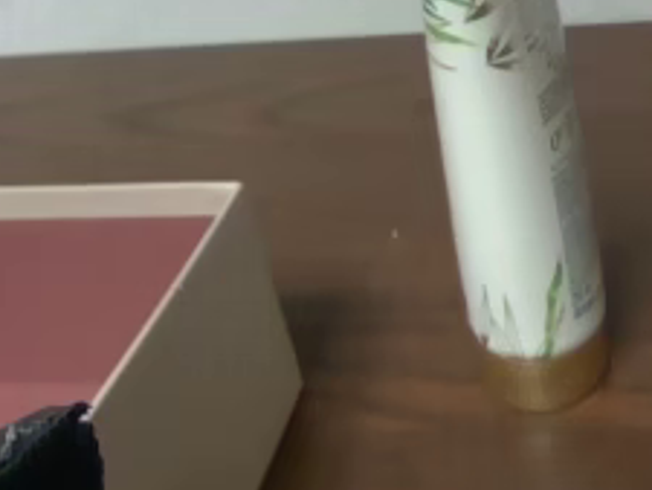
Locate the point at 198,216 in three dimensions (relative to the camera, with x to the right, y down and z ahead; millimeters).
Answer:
(-40, -10, 329)

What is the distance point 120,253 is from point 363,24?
334mm

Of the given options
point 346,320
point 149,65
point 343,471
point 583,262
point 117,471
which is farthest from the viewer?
point 149,65

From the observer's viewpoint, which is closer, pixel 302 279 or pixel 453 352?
pixel 453 352

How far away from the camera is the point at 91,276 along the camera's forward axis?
0.361m

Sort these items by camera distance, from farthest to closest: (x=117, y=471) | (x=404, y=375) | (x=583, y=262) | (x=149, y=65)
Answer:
(x=149, y=65), (x=404, y=375), (x=583, y=262), (x=117, y=471)

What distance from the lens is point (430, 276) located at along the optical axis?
410 mm

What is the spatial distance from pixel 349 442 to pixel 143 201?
108mm

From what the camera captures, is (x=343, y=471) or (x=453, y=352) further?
(x=453, y=352)

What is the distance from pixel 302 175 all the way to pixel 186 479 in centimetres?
24.4

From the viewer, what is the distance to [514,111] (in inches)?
10.18

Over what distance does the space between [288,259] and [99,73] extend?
29.0 centimetres

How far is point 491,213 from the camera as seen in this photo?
282 mm

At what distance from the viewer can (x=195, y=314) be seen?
0.945 ft

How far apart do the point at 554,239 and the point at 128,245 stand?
0.147 meters

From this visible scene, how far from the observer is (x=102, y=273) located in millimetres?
358

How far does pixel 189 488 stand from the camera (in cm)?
28.4

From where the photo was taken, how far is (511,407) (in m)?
0.337

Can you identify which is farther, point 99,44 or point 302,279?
point 99,44

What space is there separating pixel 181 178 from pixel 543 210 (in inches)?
11.24

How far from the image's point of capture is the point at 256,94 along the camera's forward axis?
597 millimetres

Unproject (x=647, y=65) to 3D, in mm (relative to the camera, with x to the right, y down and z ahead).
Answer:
(186, -104, 520)

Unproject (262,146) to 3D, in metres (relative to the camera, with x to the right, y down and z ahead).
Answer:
(-0.033, -0.055, 0.538)
